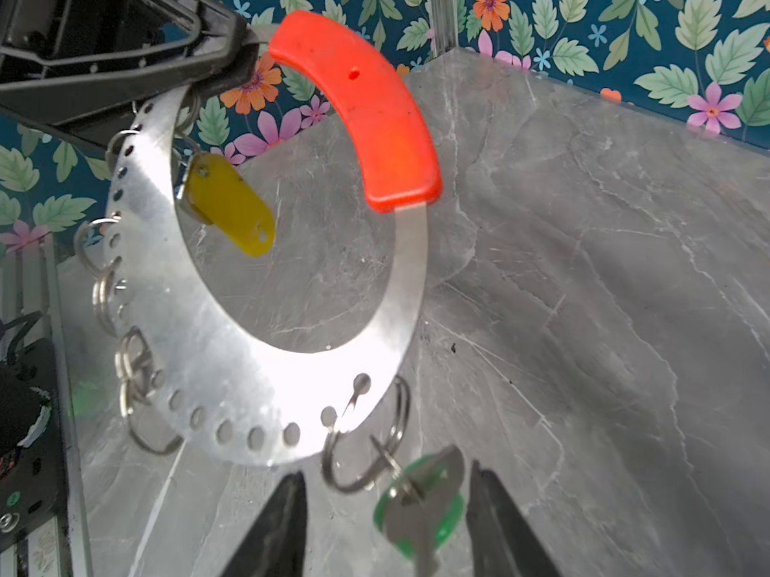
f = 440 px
After rotating the image 180 degrees, is the yellow tag near column 231, row 206 on the left or right of the red sleeve near column 366, row 103? Answer: Right
Towing the yellow tag near column 231, row 206 and the red sleeve near column 366, row 103 away from the lens together, is the yellow tag near column 231, row 206 the trailing one? Answer: No
If the yellow tag near column 231, row 206 were moved to exactly where the red sleeve near column 366, row 103 is, would it look bigger in the photo? Answer: Yes
If the photo were cut vertically halfway between the yellow tag near column 231, row 206 and the red sleeve near column 366, row 103, would the yellow tag near column 231, row 206 be on the left or right piece? Answer: Left
